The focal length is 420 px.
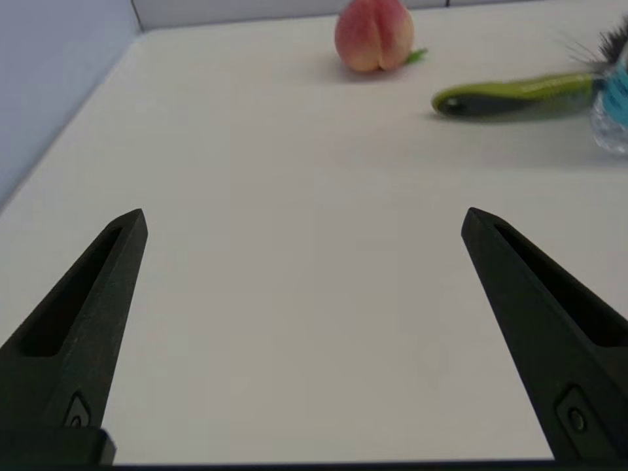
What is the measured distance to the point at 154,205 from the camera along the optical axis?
0.34 metres

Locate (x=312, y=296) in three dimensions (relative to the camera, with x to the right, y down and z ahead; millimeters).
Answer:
(-2, 39, 271)

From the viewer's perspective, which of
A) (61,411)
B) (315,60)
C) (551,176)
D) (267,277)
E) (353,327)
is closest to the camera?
(61,411)

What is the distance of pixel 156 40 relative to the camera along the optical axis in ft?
1.78

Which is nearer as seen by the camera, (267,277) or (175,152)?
(267,277)

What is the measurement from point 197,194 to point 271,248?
0.293 ft

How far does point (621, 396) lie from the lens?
0.231 ft

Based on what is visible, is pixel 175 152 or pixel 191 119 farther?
pixel 191 119

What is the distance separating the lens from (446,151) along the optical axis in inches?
13.87

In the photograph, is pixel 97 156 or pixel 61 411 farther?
pixel 97 156

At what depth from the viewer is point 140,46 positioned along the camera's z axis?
0.54 meters

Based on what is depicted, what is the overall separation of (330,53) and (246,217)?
0.26 meters

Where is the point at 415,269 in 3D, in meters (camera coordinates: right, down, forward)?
(0.065, 0.022, 0.280)

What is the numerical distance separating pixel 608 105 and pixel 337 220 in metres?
0.22

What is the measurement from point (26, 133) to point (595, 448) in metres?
0.46

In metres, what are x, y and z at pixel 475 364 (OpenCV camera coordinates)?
(0.087, 0.070, 0.237)

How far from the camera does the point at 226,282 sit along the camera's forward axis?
0.925 ft

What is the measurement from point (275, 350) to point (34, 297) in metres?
0.18

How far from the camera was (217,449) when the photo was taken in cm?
21.3

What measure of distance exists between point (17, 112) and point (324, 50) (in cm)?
32.3

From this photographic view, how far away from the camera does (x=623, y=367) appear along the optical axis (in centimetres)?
7.5

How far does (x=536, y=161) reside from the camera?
33.7 cm

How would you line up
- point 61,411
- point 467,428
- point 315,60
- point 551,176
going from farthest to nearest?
1. point 315,60
2. point 551,176
3. point 467,428
4. point 61,411
